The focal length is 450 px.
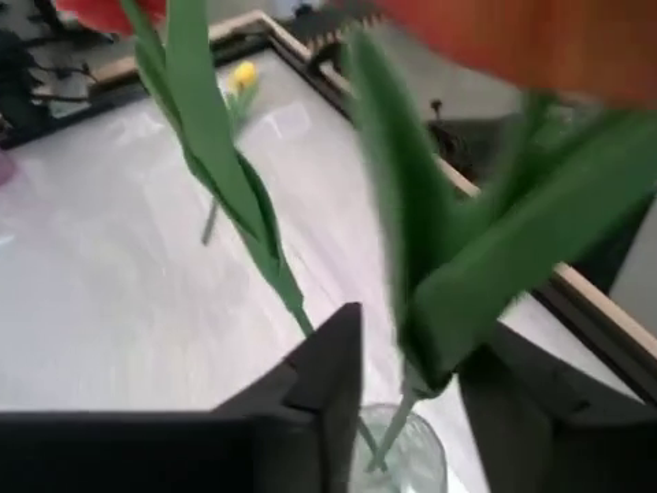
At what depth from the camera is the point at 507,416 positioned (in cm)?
7.0

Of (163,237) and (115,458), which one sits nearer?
(115,458)

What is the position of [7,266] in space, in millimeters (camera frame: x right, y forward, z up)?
(-342, 503, -21)

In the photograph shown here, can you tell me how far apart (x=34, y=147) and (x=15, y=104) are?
0.059m

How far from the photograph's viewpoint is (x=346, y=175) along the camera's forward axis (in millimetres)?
484

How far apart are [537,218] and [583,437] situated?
3.2 cm

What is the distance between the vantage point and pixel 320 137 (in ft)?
1.779

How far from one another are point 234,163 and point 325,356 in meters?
0.077

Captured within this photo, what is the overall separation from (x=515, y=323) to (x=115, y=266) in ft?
1.272

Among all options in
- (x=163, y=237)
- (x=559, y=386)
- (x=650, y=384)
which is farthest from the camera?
(x=163, y=237)

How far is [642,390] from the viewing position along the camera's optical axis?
0.895 ft

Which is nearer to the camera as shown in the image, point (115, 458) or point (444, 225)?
point (115, 458)

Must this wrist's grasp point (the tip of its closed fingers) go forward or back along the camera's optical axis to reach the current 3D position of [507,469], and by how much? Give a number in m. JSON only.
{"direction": "back", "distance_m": 0.037}

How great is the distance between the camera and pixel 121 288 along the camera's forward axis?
44.7cm

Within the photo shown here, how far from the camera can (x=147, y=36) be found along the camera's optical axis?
0.123m

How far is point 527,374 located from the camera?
0.066 metres

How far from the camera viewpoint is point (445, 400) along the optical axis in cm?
30.5

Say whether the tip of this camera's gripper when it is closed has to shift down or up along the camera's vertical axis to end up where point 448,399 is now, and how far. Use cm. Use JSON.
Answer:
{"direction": "down", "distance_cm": 9.0}

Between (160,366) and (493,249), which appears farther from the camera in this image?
(160,366)

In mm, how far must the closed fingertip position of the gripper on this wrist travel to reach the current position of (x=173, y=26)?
95

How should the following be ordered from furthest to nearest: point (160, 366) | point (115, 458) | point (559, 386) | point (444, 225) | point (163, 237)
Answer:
point (163, 237) → point (160, 366) → point (444, 225) → point (559, 386) → point (115, 458)

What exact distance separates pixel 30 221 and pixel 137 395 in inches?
12.06

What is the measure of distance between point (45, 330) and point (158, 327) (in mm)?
115

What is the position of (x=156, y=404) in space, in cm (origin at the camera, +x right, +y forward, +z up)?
(-13.3, 35.5, -12.3)

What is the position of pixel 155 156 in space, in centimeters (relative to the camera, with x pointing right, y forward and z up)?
(-22.0, 58.7, 11.5)

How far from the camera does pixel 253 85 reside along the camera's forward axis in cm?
64.2

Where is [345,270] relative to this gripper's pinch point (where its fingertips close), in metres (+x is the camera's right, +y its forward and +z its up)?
(-0.004, 0.292, -0.003)
